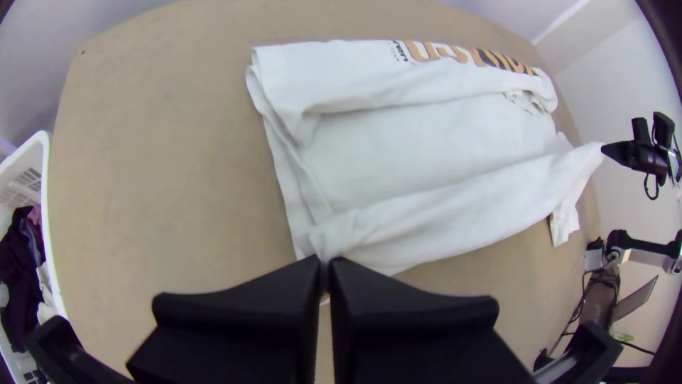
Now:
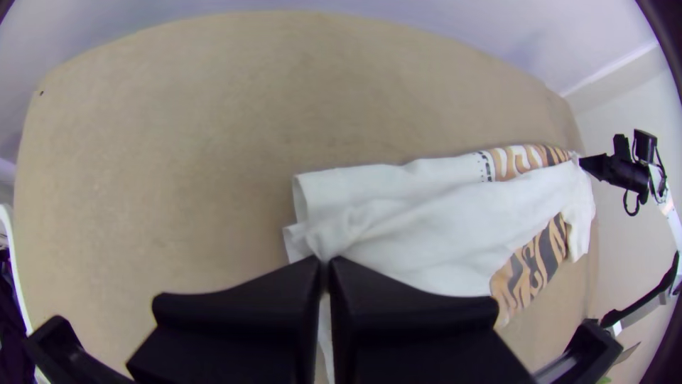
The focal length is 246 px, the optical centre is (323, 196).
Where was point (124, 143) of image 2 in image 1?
[154, 56]
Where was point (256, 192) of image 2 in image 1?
[232, 64]
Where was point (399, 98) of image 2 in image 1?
[326, 18]
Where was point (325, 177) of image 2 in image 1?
[269, 47]
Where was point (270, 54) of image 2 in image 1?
[241, 7]
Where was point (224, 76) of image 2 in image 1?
[214, 20]
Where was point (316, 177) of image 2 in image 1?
[264, 48]
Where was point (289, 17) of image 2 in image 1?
out of view
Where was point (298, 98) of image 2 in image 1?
[257, 23]
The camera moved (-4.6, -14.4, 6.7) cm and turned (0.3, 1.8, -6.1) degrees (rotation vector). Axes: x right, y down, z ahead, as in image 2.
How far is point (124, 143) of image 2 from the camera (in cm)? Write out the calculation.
Match in image 1: (154, 56)
Lens distortion: too large to triangulate
Depth by eye ≈ 12.6 cm
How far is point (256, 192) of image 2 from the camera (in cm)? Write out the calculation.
Match in image 1: (232, 64)
Lens distortion: too large to triangulate
Depth by eye ≈ 14.7 cm
